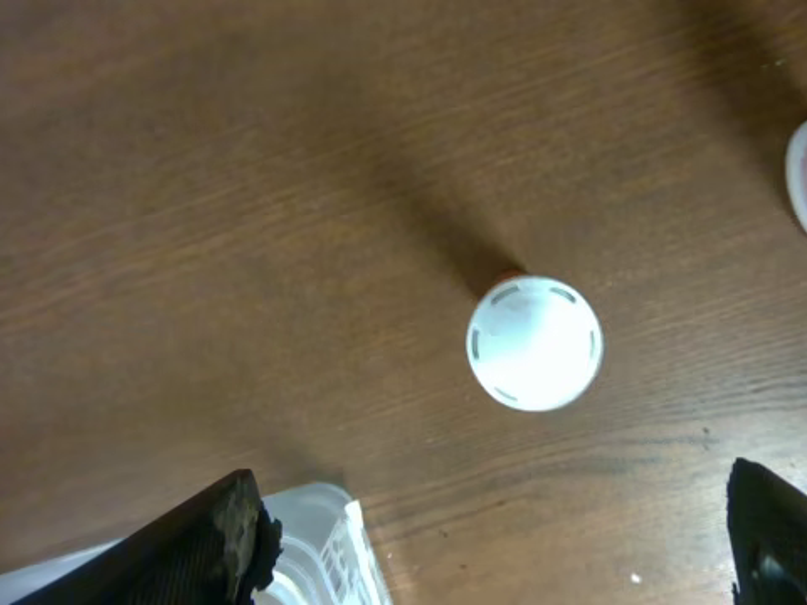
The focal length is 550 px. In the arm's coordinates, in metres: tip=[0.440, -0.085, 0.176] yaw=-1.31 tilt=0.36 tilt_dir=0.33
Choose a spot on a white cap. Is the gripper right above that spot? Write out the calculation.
White cap: pixel (535, 341)
Spot straight below the gripper: (484, 342)
Offset right in the image ≈ 0.014 m
Offset up in the image ≈ 0.022 m
Image right, in the arm's axes = (cos(yaw), sin(yaw)) = (cos(-1.31), sin(-1.31)) = (0.258, -0.966)
Image up, in the arm's axes = (-sin(yaw), cos(yaw)) = (0.966, 0.258)
Move = offset right × image right + offset up × image up = 0.014 × (0.258, -0.966) + 0.022 × (0.966, 0.258) = (0.025, -0.008) m
New position = tip + move = (0.440, -0.085) + (0.025, -0.008) = (0.465, -0.093) m
Distance to move = √(0.025² + (-0.008)²) = 0.026 m
Lined up (within 0.02 m)? 0.026 ≥ 0.02, so no
